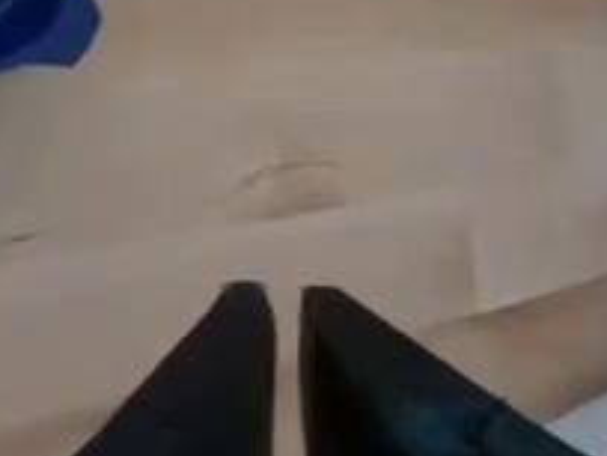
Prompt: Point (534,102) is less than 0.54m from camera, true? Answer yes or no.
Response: Yes

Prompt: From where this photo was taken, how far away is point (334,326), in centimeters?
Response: 9.5

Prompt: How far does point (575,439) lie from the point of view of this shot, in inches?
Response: 14.1

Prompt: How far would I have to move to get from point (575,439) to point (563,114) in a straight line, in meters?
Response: 0.121

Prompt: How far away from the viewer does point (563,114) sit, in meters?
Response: 0.382

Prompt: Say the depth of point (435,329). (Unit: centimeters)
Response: 33.8

